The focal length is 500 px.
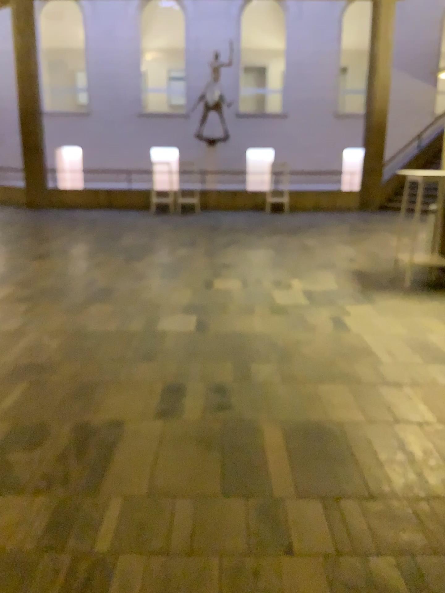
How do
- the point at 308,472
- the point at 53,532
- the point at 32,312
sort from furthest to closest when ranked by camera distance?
the point at 32,312 → the point at 308,472 → the point at 53,532

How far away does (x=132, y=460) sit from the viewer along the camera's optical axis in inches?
90.2

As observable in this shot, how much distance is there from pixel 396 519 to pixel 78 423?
1569 mm

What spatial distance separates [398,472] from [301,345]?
155 cm

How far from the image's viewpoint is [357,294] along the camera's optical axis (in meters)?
4.99

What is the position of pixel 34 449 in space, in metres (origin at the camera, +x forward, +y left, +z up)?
(2.38, 0.88, -0.75)

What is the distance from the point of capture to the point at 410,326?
4109 mm

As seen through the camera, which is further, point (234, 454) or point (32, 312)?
point (32, 312)

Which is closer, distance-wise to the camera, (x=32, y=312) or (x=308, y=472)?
(x=308, y=472)

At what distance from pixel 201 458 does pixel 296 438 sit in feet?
1.63

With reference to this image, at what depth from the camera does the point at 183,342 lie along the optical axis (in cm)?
374

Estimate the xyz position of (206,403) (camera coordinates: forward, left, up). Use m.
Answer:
(2.84, 0.09, -0.64)

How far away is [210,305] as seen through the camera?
4605 mm

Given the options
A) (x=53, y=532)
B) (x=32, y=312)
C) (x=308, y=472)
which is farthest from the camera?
(x=32, y=312)

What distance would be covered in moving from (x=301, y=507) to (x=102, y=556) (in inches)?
30.6

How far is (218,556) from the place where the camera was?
175 cm

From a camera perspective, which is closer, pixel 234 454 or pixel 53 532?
pixel 53 532

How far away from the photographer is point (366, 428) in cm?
258

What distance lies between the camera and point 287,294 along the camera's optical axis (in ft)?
16.3

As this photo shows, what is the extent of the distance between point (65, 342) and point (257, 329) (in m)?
1.48

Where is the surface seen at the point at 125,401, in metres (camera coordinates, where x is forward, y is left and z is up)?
(2.85, 0.55, -0.63)

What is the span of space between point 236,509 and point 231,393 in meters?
1.00

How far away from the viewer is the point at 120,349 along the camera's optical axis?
3.58 meters
